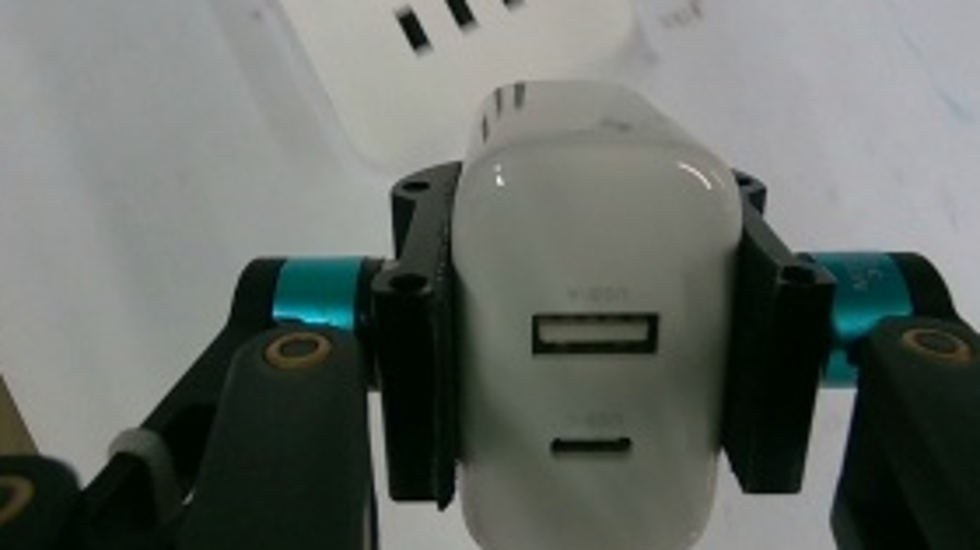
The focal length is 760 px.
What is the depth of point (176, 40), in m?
0.236
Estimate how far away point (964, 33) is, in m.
0.238
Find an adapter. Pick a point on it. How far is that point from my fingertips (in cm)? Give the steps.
Where the fingertips would meet: pixel (556, 271), depth ~ 11.2 cm
Adapter: pixel (596, 218), depth ~ 8.5 cm
Ahead = object depth - fingertip depth = 8.5 - 11.2 = -2.7 cm
Right of the fingertips ~ 0.2 cm
Down from the fingertips ~ -0.7 cm
Straight-line distance = sqrt(ahead**2 + right**2 + down**2) = sqrt((-2.7)**2 + 0.2**2 + (-0.7)**2) = 2.8 cm
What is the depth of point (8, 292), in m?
0.234
